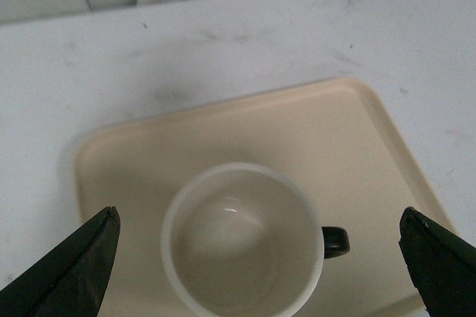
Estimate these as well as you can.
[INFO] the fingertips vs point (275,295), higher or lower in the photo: higher
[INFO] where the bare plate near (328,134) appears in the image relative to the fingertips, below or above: above
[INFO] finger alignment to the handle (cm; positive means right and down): [+6, +9]
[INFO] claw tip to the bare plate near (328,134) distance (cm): 25
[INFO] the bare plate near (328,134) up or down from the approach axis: down
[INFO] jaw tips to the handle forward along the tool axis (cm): 8
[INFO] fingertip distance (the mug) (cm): 18
